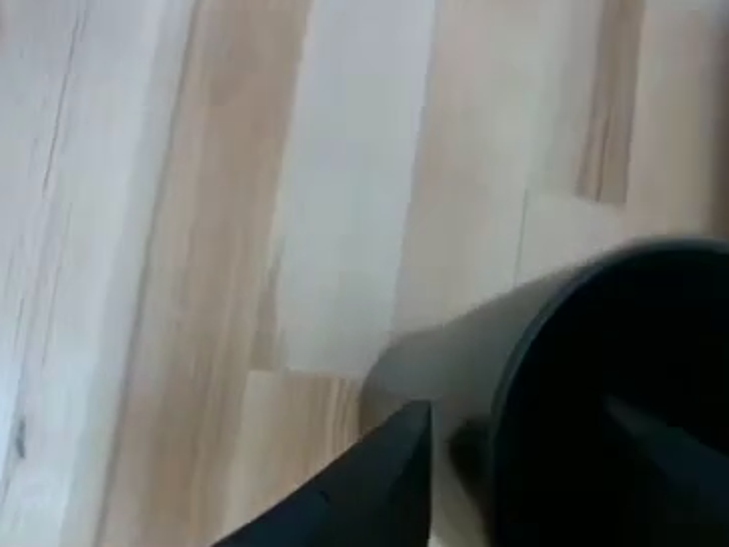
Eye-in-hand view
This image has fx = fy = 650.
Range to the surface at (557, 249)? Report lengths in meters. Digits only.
0.237
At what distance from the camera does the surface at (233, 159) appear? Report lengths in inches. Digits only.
8.6
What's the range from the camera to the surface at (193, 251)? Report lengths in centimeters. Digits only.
21.0
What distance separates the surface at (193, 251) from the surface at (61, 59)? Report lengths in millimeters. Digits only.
69
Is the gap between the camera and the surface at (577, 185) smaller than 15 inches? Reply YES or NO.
YES.
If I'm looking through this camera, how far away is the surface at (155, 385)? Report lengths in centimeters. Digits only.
20.2
